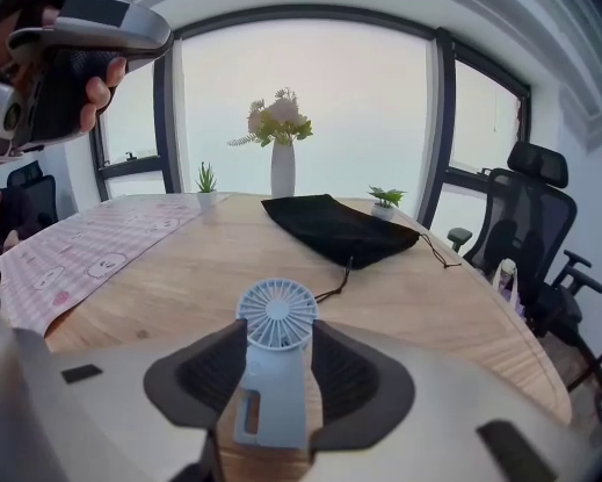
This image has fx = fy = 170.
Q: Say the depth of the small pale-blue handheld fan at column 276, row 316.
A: 14.0 cm
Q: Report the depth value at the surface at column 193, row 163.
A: 99.9 cm
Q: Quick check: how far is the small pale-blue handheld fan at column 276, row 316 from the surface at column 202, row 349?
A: 8.4 cm
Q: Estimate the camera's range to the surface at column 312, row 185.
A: 107.2 cm
